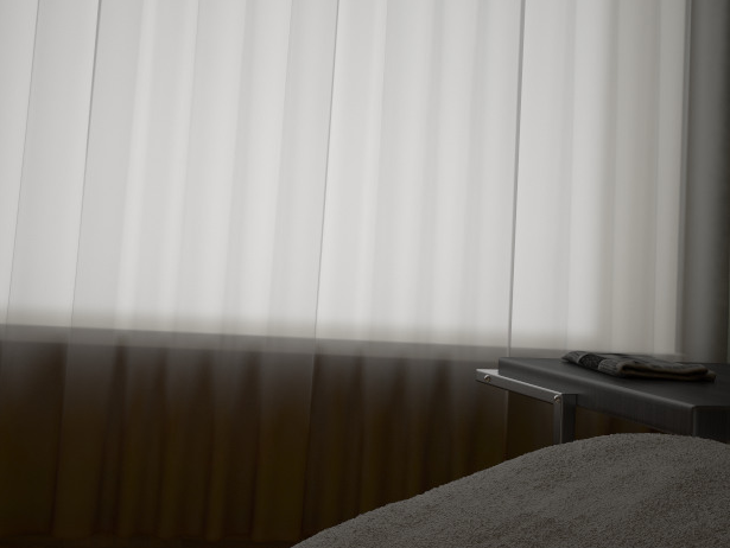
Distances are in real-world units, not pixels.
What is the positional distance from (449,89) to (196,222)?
674 millimetres

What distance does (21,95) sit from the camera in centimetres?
226

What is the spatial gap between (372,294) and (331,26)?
623 mm

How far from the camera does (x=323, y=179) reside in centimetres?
238

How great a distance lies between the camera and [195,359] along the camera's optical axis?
2.35 m

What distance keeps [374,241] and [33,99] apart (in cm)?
83

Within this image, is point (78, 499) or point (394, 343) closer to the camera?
point (78, 499)

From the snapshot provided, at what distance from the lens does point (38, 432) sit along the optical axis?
7.53ft

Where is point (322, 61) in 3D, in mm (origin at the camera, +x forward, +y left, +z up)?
(2370, 97, 488)

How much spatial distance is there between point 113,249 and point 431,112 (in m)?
0.79

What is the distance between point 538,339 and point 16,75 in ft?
4.43

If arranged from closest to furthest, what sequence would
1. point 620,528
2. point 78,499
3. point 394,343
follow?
point 620,528 < point 78,499 < point 394,343

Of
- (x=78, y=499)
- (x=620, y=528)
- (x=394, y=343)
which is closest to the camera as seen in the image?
(x=620, y=528)

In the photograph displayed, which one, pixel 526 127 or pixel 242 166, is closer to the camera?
pixel 242 166

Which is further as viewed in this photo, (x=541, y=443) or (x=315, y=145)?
(x=541, y=443)

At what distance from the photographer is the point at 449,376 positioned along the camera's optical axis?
2489 mm

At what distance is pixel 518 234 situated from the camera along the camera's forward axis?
2.52 m

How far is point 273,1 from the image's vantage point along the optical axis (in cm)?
237

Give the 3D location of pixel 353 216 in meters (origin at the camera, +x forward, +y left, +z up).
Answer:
(2.41, 0.03, 0.13)

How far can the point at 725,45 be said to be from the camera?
2.60 m

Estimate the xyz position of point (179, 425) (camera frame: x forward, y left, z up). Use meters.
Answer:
(2.32, 0.41, -0.33)

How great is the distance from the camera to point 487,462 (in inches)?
97.9

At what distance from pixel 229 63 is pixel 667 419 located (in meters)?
1.34
